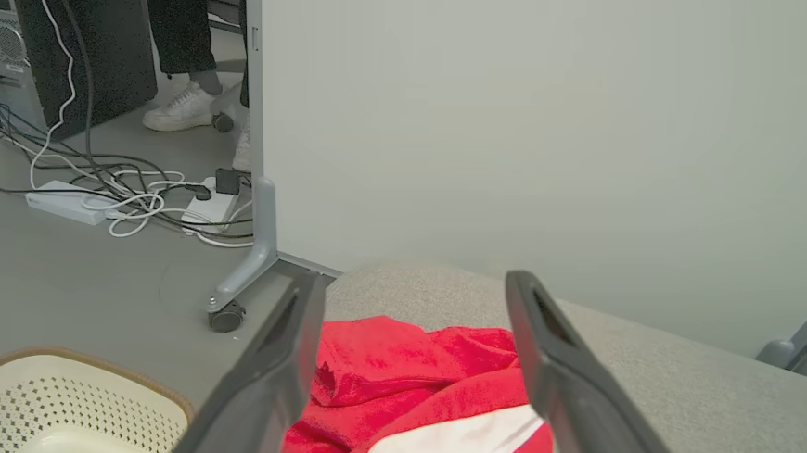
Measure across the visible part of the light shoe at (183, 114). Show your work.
Physical span: about 20.8 cm
Edge pixels: (160, 131), (211, 95)
Apparent span = sqrt((211 - 160)^2 + (131 - 95)^2) = 62 px
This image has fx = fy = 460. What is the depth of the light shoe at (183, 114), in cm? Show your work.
Depth = focal length * physical span / apparent span = 460 * 20.8 / 62 = 154.3 cm
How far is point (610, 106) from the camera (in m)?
0.64
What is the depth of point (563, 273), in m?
0.78
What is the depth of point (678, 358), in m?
0.45
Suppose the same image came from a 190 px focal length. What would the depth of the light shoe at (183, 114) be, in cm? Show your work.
Depth = focal length * physical span / apparent span = 190 * 20.8 / 62 = 63.7 cm
